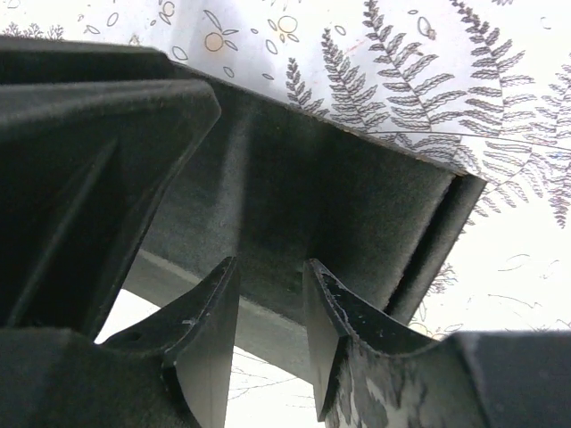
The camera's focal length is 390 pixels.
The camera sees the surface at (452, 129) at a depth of 15.3 cm.
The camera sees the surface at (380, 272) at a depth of 14.4 cm.
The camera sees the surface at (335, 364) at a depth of 7.6 cm.
